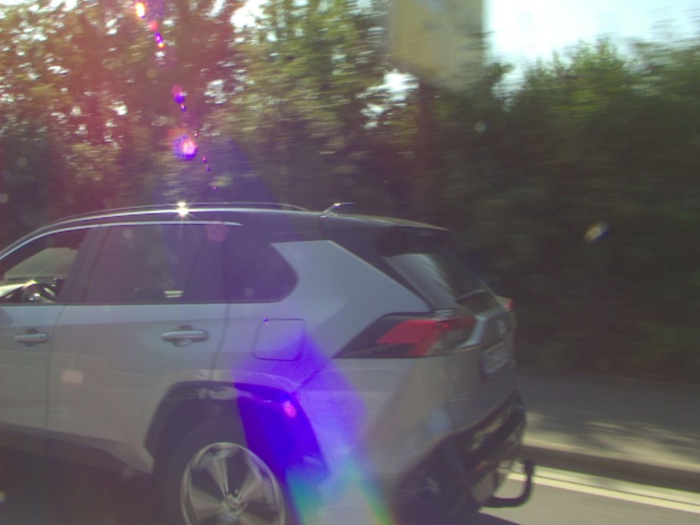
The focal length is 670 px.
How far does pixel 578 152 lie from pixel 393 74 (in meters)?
2.36

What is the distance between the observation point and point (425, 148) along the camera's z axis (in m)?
8.12

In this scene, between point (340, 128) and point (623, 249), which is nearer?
point (623, 249)

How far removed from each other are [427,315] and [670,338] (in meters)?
4.90

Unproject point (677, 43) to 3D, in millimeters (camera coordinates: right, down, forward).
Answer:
(3447, -2274, 7918)

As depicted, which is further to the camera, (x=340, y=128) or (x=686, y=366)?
(x=340, y=128)

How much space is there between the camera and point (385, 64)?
21.8ft

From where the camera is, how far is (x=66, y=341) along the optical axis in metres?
3.28

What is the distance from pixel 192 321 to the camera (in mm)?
3039

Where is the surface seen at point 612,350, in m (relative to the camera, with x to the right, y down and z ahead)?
(2.58, 0.84, 7.45)

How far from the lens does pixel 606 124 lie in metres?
7.52

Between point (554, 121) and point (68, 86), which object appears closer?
point (554, 121)

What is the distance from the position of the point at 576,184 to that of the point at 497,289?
16.2 ft

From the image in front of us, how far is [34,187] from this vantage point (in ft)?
35.1

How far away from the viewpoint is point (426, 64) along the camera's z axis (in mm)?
7568

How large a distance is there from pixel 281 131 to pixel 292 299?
6.50 m

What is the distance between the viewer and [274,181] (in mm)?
8643

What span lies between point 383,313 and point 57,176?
929 cm

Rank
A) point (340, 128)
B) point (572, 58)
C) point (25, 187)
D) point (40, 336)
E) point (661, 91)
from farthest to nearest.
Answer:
point (25, 187)
point (340, 128)
point (572, 58)
point (661, 91)
point (40, 336)

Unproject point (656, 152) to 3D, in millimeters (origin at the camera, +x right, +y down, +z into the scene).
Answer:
(3045, -1085, 7507)

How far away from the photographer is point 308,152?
854cm

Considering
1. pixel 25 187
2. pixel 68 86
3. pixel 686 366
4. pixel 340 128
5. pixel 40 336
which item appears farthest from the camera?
pixel 68 86

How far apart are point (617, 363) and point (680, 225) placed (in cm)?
144
